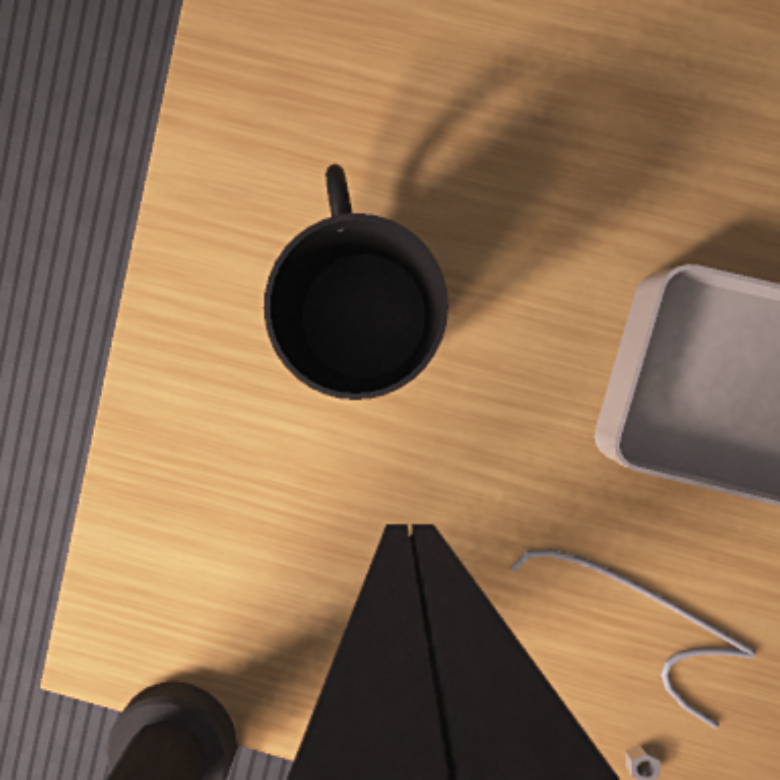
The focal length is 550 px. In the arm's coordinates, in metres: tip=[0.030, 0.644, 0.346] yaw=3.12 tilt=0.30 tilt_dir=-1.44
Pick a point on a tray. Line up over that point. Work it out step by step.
Tray: pixel (744, 391)
Going straight down, the gripper lands at: (390, 394)
Error right in the image ≈ 0.229 m
Error up in the image ≈ 0.003 m
Image right, in the arm's axes = (cos(yaw), sin(yaw)) = (cos(3.12), sin(3.12)) = (-1.000, 0.022)
Image up, in the arm's axes = (-sin(yaw), cos(yaw)) = (-0.022, -1.000)
Move = error right * image right + error up * image up = 0.229 * (-1.000, 0.022) + 0.003 * (-0.022, -1.000) = (-0.229, 0.002) m
New position = tip + move = (0.030, 0.644) + (-0.229, 0.002) = (-0.199, 0.646) m
Distance to move = sqrt((-0.229)^2 + 0.002^2) = 0.229 m
Lined up before moving (within 0.02 m)? 0.229 >= 0.02, so no
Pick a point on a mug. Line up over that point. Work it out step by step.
Mug: pixel (354, 301)
Going straight down, the gripper lands at: (390, 394)
Error right in the image ≈ -0.024 m
Error up in the image ≈ 0.063 m
Image right, in the arm's axes = (cos(yaw), sin(yaw)) = (cos(3.12), sin(3.12)) = (-1.000, 0.022)
Image up, in the arm's axes = (-sin(yaw), cos(yaw)) = (-0.022, -1.000)
Move = error right * image right + error up * image up = -0.024 * (-1.000, 0.022) + 0.063 * (-0.022, -1.000) = (0.023, -0.064) m
New position = tip + move = (0.030, 0.644) + (0.023, -0.064) = (0.053, 0.580) m
Distance to move = sqrt(0.023^2 + (-0.064)^2) = 0.068 m
Lined up before moving (within 0.02 m)? 0.068 >= 0.02, so no
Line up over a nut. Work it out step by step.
Nut: pixel (638, 756)
Going straight down, the gripper lands at: (390, 394)
Error right in the image ≈ 0.170 m
Error up in the image ≈ -0.249 m
Image right, in the arm's axes = (cos(yaw), sin(yaw)) = (cos(3.12), sin(3.12)) = (-1.000, 0.022)
Image up, in the arm's axes = (-sin(yaw), cos(yaw)) = (-0.022, -1.000)
Move = error right * image right + error up * image up = 0.170 * (-1.000, 0.022) + (-0.249) * (-0.022, -1.000) = (-0.165, 0.253) m
New position = tip + move = (0.030, 0.644) + (-0.165, 0.253) = (-0.135, 0.897) m
Distance to move = sqrt((-0.165)^2 + 0.253^2) = 0.302 m
Lined up before moving (within 0.02 m)? 0.302 >= 0.02, so no
